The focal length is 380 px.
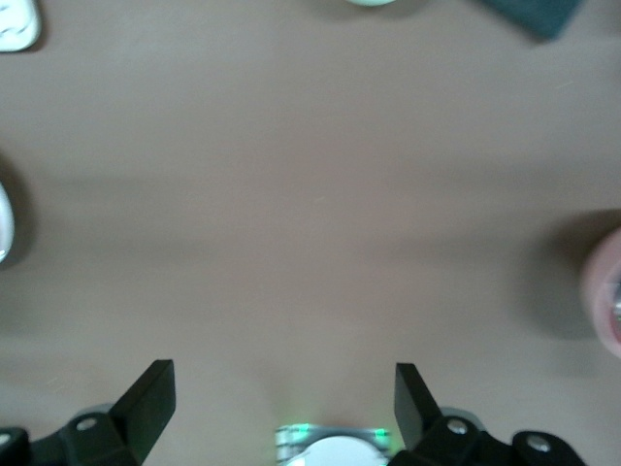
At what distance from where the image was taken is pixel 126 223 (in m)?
0.53

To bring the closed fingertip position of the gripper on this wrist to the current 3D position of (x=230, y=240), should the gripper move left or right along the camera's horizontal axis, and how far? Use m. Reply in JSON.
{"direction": "left", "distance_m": 0.105}

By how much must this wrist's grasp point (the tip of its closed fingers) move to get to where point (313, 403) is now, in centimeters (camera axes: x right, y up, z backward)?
(1.2, -22.4, -46.6)

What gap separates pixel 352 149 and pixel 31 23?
0.41m

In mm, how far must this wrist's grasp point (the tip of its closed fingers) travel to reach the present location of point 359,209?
354

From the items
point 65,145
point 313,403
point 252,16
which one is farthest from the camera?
point 313,403

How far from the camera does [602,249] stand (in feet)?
1.51

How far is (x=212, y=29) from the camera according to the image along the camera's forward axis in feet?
1.41

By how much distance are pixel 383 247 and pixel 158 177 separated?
31.8 centimetres

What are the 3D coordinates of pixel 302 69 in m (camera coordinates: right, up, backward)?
(-0.013, 0.194, -0.439)

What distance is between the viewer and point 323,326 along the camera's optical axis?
57.0cm

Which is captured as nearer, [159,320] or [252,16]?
[252,16]

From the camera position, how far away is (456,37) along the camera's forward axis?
0.41 metres

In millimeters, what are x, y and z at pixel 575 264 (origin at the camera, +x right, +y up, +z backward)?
(356, -41, -504)

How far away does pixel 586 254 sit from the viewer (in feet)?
1.63

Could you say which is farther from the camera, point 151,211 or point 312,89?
point 151,211

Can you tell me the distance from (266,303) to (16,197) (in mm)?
384

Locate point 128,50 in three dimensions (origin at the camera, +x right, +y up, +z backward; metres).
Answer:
(-0.220, 0.219, -0.444)

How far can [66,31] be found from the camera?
44.1 centimetres

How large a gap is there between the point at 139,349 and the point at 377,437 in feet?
1.42

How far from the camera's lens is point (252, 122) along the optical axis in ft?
1.53

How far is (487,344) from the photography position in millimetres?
561

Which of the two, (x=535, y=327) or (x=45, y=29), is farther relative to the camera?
(x=535, y=327)

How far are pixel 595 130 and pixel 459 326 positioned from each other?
1.006 feet

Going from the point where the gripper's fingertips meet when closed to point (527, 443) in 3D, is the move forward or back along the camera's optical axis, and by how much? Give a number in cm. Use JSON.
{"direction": "back", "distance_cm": 6.8}

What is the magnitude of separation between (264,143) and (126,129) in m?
0.18

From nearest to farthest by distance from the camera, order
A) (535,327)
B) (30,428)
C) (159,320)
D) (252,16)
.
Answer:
(252,16), (535,327), (159,320), (30,428)
